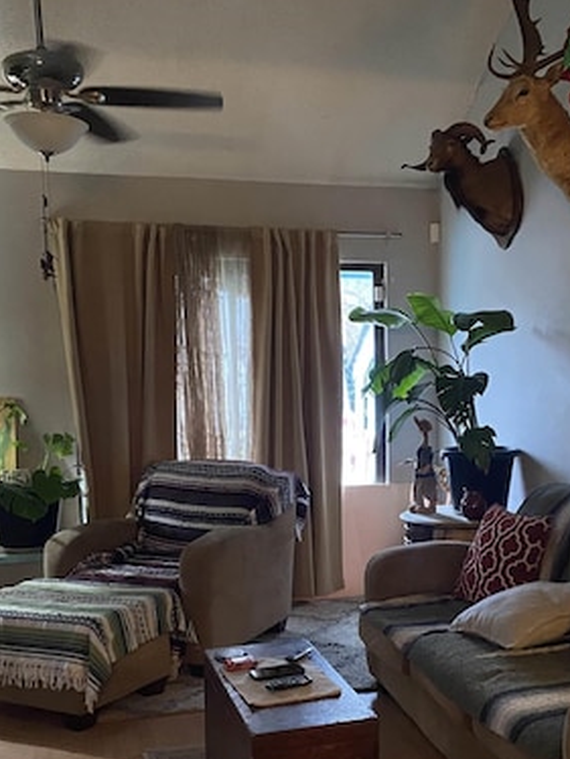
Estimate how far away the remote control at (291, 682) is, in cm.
274.0
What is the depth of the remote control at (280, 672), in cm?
284.6
